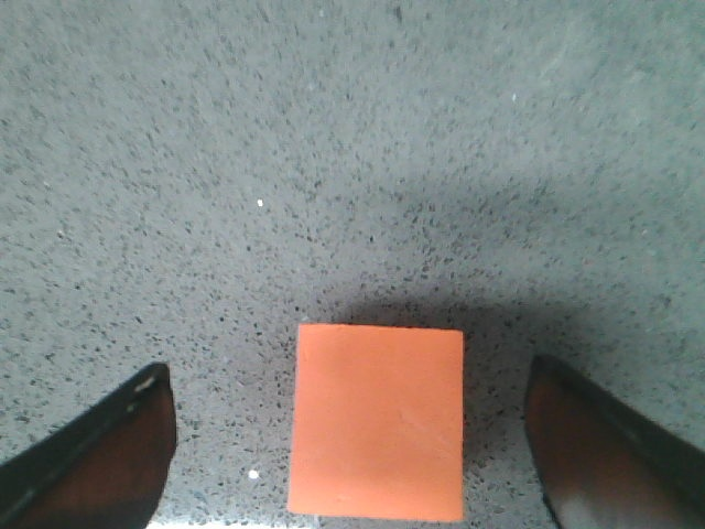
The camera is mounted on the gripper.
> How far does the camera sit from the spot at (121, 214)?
0.267 meters.
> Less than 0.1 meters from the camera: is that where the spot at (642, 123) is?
nope
